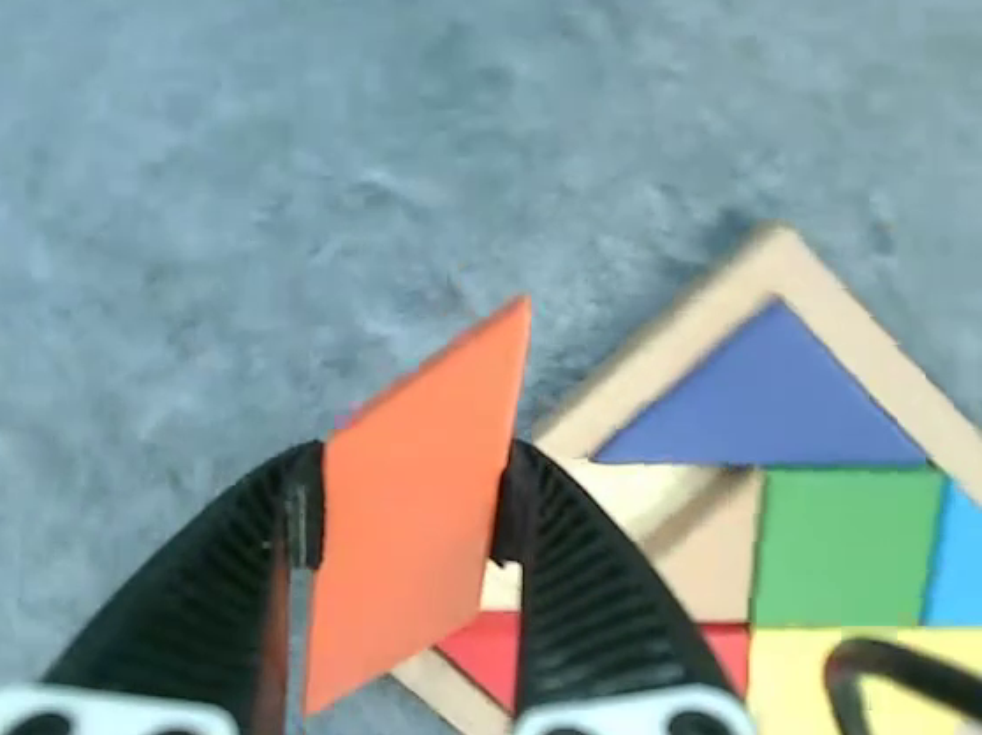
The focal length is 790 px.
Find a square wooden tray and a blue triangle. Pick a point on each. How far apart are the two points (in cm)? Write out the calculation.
Square wooden tray: at (683, 336), depth ≈ 15.3 cm
Blue triangle: at (771, 396), depth ≈ 15.4 cm
Difference in the image plane ≈ 2.1 cm
Depth difference = 15.4 - 15.3 = 0.1 cm
Total distance = sqrt(difference in the image plane^2 + depth difference^2) = sqrt(2.1^2 + 0.1^2) = 2.1 cm
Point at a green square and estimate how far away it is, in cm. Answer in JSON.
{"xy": [845, 537], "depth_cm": 16.0}
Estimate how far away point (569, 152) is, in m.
0.153
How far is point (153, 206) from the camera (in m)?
0.158
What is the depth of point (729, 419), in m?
0.155
